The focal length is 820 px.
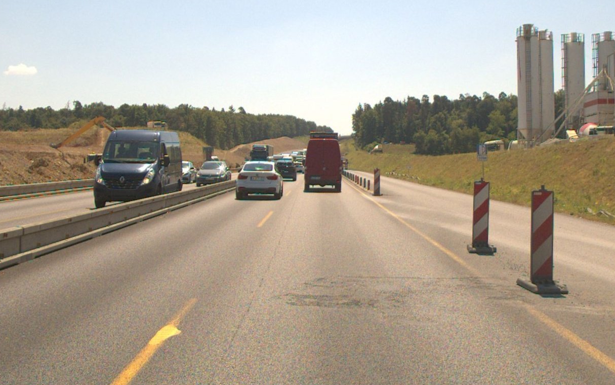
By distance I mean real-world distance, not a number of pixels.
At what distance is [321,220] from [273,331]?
1384 cm

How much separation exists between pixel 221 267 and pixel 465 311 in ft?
14.4

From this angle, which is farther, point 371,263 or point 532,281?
point 371,263

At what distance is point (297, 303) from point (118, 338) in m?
2.38

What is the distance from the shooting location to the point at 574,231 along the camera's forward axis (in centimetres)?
1894

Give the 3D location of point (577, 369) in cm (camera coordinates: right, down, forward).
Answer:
(204, 127, 616)

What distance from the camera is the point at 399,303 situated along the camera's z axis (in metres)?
9.00

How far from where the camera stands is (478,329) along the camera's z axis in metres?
7.62

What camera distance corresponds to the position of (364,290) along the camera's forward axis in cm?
995

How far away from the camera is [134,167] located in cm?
2669

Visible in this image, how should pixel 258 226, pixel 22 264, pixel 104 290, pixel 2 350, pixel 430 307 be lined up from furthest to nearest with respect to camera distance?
pixel 258 226, pixel 22 264, pixel 104 290, pixel 430 307, pixel 2 350

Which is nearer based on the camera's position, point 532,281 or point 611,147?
point 532,281

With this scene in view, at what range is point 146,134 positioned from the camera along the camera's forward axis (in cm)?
2772

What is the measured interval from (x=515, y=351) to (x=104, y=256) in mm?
8148

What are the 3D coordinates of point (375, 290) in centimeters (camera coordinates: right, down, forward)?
(83, 113, 997)

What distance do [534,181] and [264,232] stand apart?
30.1m

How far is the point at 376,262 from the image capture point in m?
12.6

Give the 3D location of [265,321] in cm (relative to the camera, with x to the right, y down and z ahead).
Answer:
(-41, 119, 799)

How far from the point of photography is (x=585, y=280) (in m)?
10.9

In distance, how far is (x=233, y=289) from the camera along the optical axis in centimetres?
997

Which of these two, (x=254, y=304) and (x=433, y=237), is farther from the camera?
(x=433, y=237)

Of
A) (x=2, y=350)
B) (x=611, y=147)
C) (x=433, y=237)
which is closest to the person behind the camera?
(x=2, y=350)

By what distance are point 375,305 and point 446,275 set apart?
2823mm
